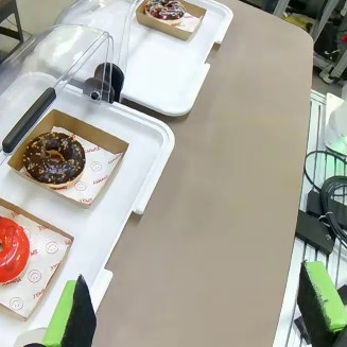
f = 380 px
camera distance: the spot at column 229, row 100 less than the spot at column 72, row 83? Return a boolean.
false

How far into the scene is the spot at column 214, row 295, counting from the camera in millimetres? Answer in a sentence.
From the lens, the spot at column 214, row 295 is about 527 millimeters away.

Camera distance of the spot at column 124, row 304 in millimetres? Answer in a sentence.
The distance between the lens and the spot at column 124, row 304 is 490 millimeters.

